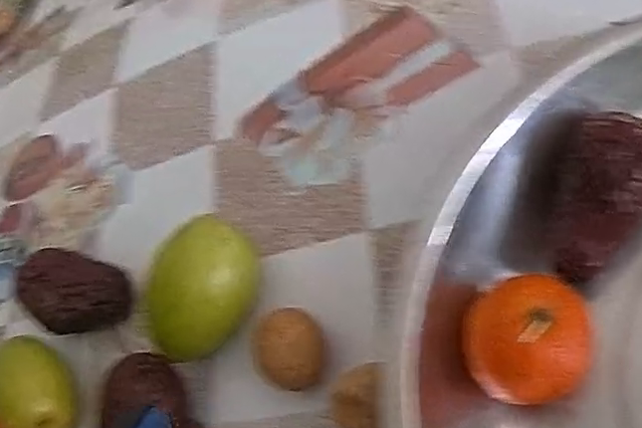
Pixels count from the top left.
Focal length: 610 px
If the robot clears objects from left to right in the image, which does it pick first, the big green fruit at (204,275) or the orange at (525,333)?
the big green fruit
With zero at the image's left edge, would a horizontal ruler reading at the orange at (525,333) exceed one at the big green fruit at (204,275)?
yes
